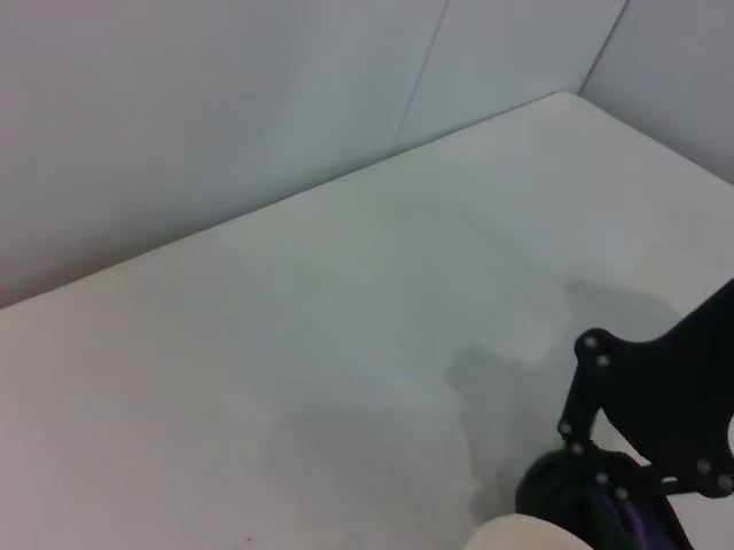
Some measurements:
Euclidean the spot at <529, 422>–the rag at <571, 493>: 10.2 centimetres.
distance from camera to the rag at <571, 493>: 31.6 centimetres.
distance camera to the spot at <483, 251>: 53.9 centimetres.
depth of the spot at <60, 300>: 38.1 centimetres.
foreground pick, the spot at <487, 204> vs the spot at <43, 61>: The spot at <43, 61>.
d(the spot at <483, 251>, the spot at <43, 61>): 33.6 centimetres.
